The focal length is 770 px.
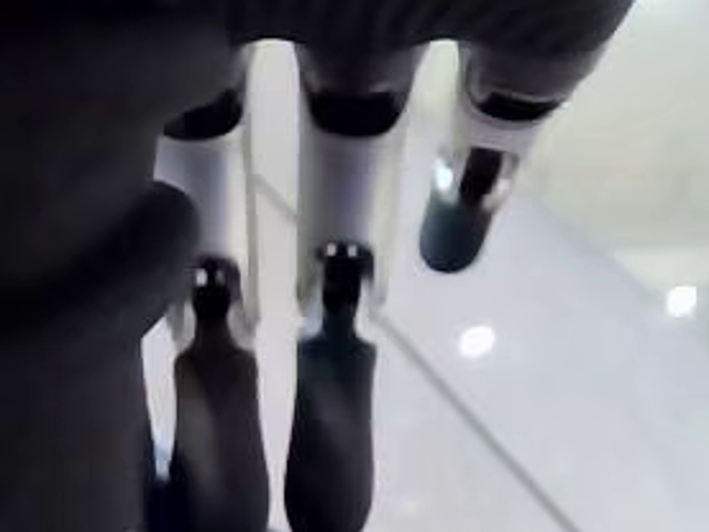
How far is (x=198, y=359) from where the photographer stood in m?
0.129

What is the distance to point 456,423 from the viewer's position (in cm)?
74.5

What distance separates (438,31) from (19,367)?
0.170 feet

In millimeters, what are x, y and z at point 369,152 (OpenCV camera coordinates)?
(2, -16, 118)

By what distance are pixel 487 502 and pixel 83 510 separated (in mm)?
697

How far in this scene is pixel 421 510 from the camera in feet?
2.409

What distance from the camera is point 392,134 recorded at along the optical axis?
117mm

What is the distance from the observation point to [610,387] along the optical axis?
2.225 feet

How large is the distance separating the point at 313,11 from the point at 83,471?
4.6cm

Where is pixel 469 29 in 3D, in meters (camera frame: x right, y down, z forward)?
(0.011, -0.023, 0.081)

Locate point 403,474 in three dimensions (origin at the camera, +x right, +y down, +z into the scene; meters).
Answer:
(0.050, 0.208, 0.753)

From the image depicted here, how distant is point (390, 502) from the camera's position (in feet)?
2.464

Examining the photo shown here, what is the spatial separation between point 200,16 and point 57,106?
0.014 meters

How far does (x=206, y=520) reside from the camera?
0.384 ft

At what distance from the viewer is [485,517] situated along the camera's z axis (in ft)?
2.308

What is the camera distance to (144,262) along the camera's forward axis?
57mm

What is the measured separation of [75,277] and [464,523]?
71.4cm
